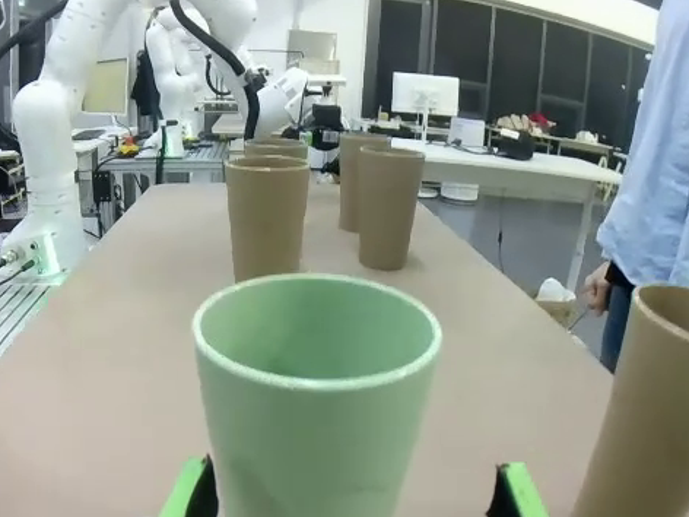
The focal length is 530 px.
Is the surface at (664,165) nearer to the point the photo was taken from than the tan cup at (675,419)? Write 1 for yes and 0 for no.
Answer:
0
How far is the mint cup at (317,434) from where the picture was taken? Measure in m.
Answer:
0.15 meters
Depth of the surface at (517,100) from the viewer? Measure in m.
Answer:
6.32 meters
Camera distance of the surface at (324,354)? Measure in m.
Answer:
0.23 meters
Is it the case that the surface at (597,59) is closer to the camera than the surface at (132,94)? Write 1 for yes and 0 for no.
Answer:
0
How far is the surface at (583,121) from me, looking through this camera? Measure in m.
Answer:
6.55 meters
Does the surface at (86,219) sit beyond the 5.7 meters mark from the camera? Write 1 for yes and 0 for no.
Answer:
0
